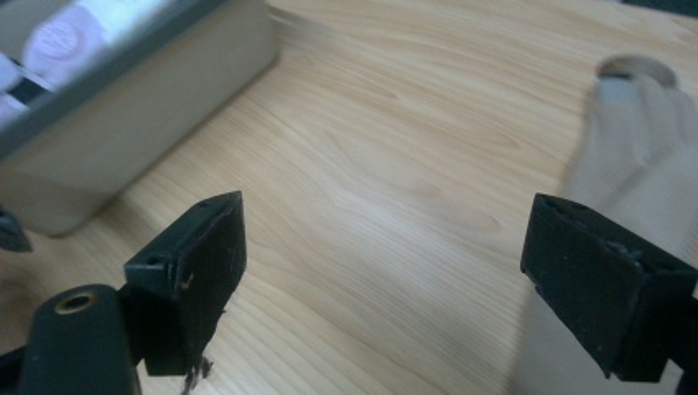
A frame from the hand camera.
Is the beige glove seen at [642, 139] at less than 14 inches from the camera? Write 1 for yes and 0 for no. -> 1
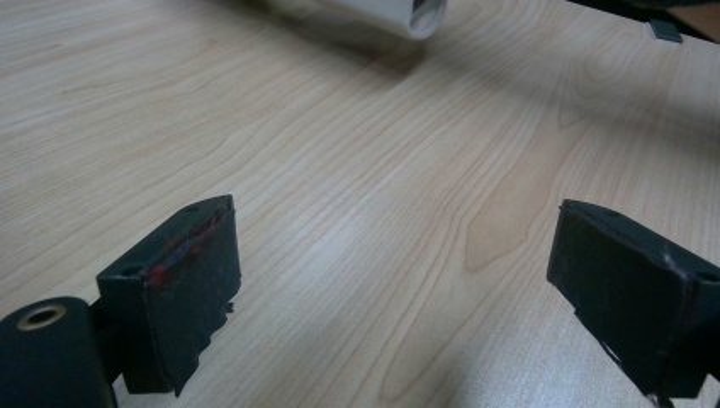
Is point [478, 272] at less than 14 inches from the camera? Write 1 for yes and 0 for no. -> 1
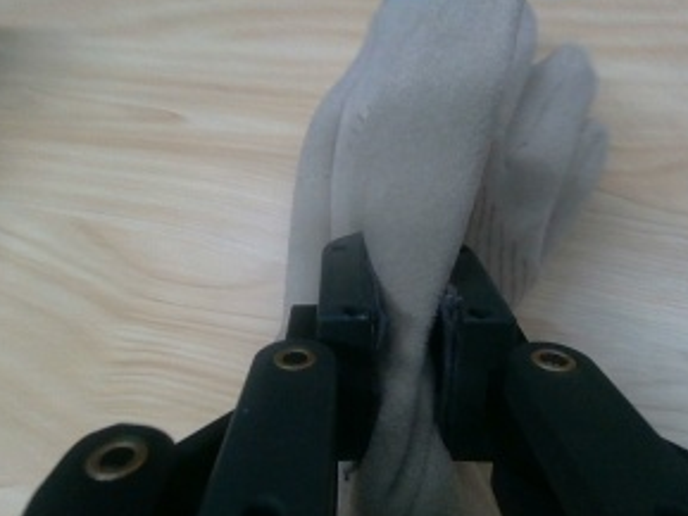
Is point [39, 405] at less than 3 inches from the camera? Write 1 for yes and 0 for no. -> 0
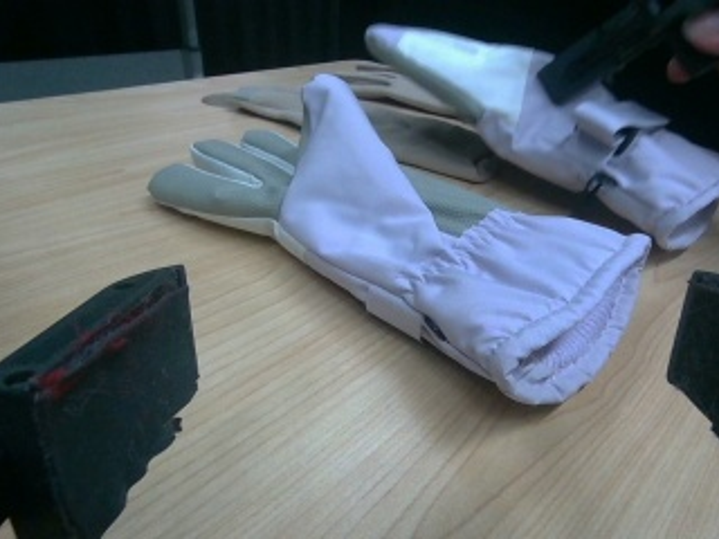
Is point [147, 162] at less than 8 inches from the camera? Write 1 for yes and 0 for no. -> 0
